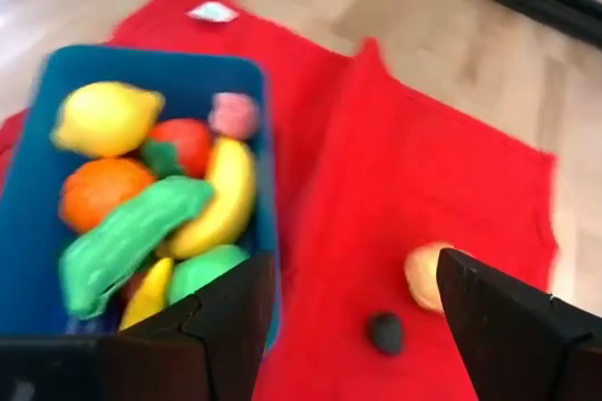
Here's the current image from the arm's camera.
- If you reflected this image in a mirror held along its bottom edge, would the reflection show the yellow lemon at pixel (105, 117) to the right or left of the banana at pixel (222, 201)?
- Left
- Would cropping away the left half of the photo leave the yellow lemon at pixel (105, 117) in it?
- No
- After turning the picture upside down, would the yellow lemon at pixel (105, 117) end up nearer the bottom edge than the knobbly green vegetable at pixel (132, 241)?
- Yes
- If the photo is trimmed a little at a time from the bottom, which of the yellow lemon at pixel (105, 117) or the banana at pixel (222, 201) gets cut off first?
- The banana
